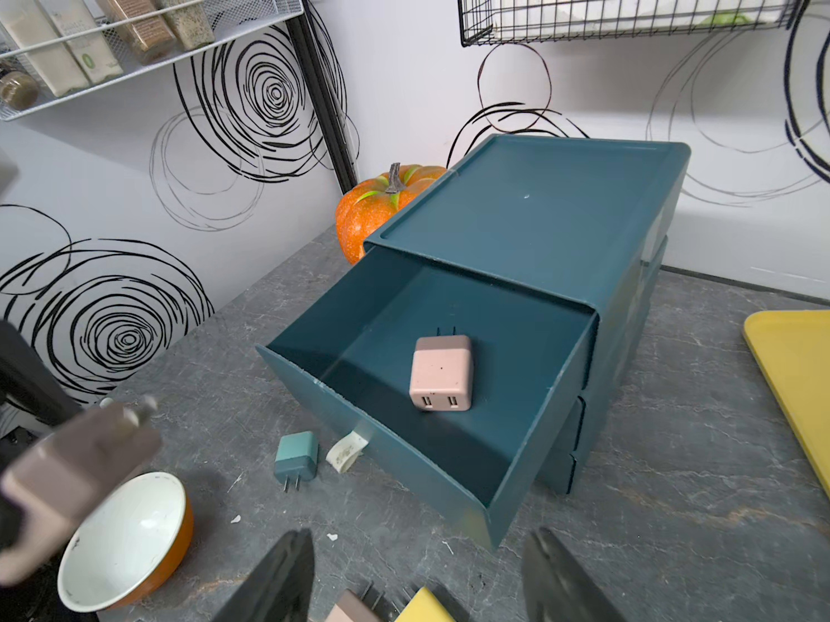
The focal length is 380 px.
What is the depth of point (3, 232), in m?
0.512
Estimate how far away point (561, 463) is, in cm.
32.3
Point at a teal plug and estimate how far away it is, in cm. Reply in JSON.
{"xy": [299, 448], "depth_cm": 42.4}
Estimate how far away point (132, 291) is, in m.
0.646
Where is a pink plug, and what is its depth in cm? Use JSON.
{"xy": [440, 380], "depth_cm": 25.0}
